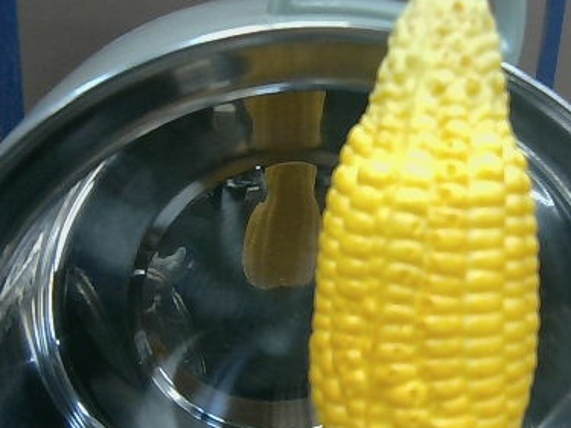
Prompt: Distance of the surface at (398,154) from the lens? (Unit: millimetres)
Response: Roughly 126 millimetres.

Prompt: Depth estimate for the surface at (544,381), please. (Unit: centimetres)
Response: It's 25.7 centimetres away.

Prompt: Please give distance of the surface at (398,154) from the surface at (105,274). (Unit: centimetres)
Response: ~18.8 centimetres

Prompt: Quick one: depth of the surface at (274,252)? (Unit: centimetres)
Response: Roughly 29.7 centimetres from the viewpoint.

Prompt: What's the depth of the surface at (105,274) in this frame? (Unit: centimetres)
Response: About 28.7 centimetres from the camera.

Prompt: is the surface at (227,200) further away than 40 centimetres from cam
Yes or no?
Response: no

